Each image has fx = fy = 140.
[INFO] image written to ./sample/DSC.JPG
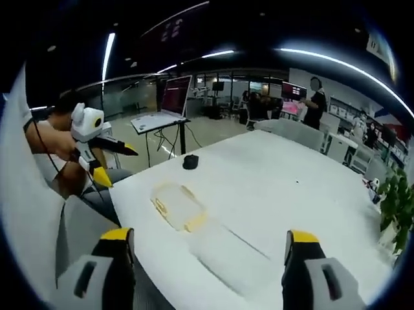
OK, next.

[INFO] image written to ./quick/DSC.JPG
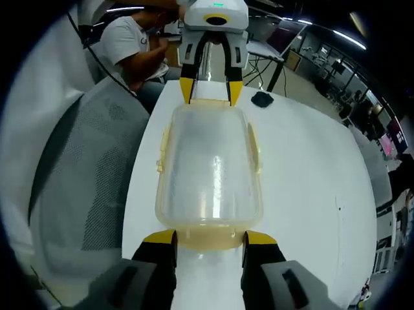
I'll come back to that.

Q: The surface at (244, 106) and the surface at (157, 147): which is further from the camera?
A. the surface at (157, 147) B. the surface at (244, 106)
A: B
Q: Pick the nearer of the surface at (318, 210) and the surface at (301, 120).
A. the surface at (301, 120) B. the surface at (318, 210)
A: B
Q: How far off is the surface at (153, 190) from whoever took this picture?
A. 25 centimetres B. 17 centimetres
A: A
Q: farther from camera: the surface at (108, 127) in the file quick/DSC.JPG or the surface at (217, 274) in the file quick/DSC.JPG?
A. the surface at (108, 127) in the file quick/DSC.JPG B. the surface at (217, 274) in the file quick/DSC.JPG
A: A
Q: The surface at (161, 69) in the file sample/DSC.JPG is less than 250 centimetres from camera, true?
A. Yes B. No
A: B
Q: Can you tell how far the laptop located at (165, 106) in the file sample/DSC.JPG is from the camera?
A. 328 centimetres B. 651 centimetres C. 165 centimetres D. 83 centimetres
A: D
